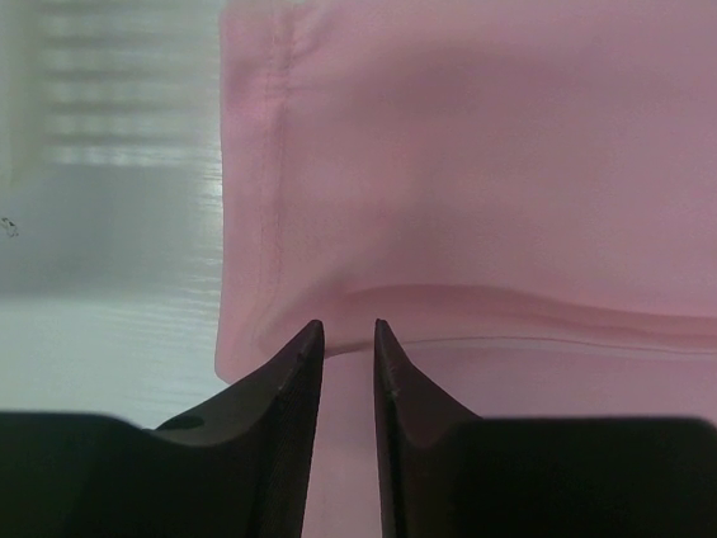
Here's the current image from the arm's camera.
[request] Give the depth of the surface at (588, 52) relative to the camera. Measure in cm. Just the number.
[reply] 16.9
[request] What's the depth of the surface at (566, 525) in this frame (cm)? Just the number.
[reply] 3.0
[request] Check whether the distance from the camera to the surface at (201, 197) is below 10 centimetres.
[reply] No.
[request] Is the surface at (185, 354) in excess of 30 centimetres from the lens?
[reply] No.
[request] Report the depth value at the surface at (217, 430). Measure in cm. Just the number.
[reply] 7.0
